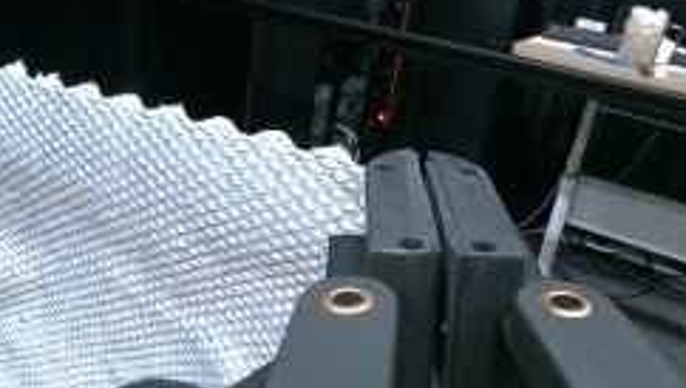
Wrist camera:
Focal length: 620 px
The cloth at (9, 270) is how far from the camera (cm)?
17.1
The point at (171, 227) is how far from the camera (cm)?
14.0
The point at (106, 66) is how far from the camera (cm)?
148.2
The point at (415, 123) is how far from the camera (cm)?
202.5
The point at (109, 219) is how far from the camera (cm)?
15.1
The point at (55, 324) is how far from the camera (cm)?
16.8
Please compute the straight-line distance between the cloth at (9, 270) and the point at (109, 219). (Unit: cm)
4.2
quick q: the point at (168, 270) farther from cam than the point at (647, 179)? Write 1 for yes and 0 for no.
0
